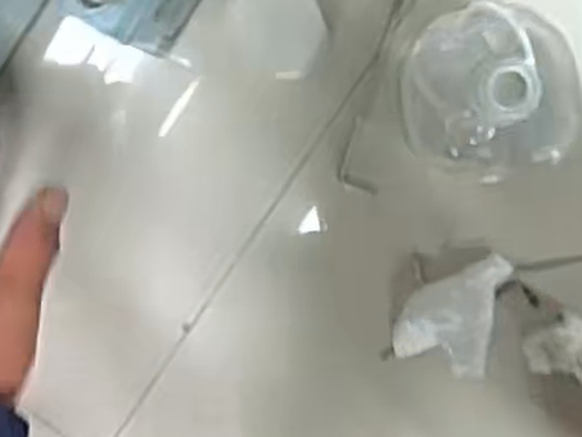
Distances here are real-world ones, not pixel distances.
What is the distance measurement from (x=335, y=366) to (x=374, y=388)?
39 mm

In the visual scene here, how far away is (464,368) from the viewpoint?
2.670ft

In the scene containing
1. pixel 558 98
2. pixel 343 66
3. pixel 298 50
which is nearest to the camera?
pixel 558 98

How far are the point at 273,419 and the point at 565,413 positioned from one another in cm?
25.0

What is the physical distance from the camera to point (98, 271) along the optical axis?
88.9 cm

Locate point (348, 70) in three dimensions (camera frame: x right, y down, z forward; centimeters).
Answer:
(4.8, -12.5, 81.1)

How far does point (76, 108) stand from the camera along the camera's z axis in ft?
2.859

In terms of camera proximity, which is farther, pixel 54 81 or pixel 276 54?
pixel 54 81

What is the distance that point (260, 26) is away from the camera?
71.9 centimetres

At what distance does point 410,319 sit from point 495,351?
84 millimetres

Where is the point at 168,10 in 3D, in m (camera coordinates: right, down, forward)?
(-0.092, -0.156, 0.718)

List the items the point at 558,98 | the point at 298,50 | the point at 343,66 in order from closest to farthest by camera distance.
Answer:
the point at 558,98
the point at 298,50
the point at 343,66

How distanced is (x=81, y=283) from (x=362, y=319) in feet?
0.854

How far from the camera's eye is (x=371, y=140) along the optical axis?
815 mm

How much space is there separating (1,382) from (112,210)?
1.492 ft

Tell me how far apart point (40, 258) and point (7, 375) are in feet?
0.185

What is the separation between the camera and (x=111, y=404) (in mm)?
903

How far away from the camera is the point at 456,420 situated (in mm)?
860

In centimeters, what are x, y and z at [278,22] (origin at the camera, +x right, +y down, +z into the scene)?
(-1.0, -14.8, 72.5)

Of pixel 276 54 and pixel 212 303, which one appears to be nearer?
pixel 276 54

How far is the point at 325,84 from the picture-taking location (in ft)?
2.704

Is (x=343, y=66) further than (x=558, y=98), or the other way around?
(x=343, y=66)

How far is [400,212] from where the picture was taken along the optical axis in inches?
32.50
